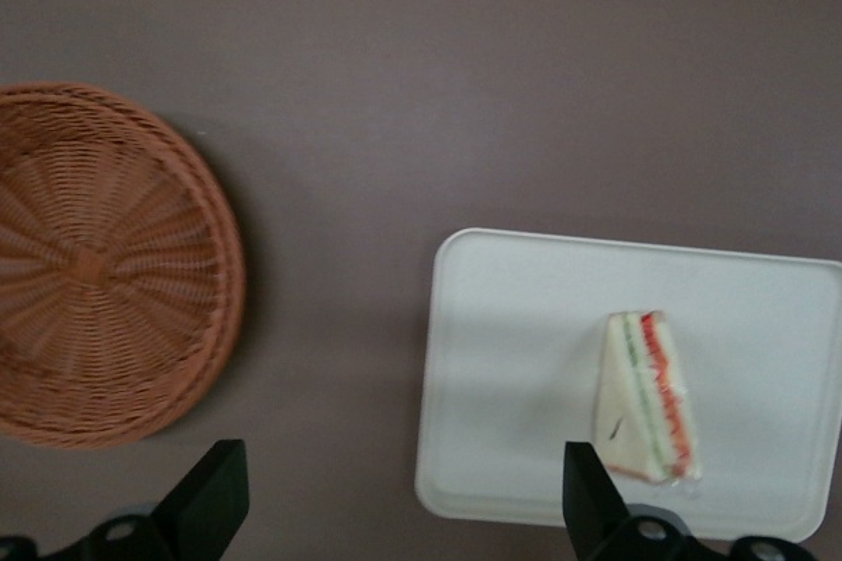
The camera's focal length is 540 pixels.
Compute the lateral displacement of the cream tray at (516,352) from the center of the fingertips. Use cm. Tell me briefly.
Close to 7.4 centimeters to the right.
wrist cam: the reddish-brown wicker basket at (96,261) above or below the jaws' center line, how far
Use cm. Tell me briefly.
I'd say 1.3 centimeters up.
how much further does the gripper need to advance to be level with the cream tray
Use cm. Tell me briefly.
Roughly 31.4 centimeters ahead of the tips.
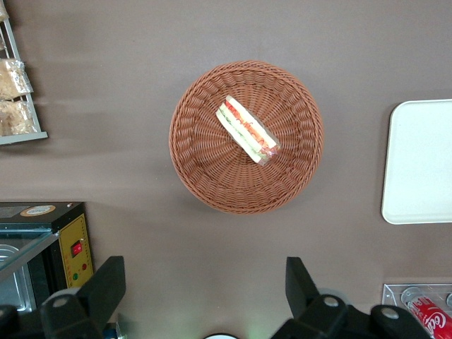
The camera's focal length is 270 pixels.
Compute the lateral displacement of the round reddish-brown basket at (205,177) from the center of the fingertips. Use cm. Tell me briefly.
Close to 3.4 centimeters to the left.
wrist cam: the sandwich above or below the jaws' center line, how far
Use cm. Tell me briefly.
I'd say 7.1 centimeters up.
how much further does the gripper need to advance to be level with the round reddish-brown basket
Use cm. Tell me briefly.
Roughly 41.8 centimeters ahead of the tips.
